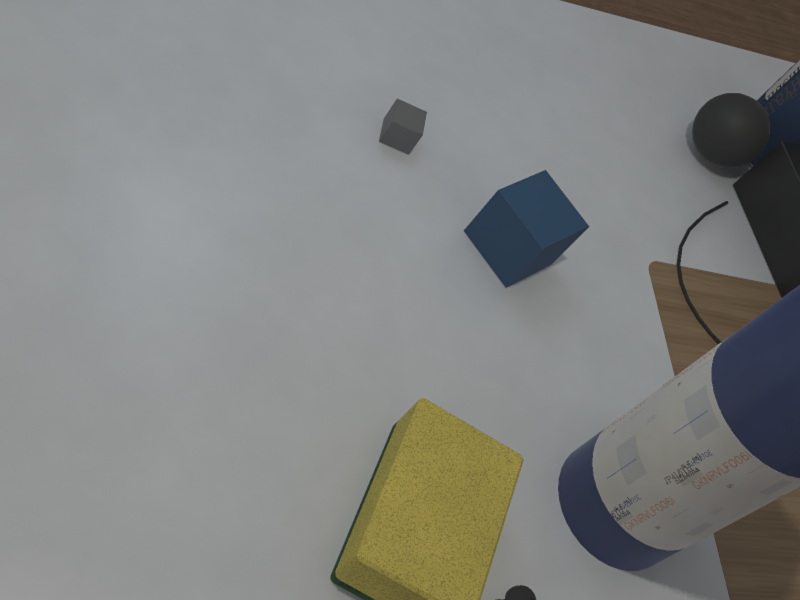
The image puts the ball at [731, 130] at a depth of 36.0 inches.
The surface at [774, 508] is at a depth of 30.8 inches.
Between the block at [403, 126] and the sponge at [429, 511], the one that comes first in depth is the sponge.
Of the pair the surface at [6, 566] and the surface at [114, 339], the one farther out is the surface at [114, 339].
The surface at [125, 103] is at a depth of 28.3 inches.
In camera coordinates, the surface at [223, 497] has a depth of 23.9 inches.
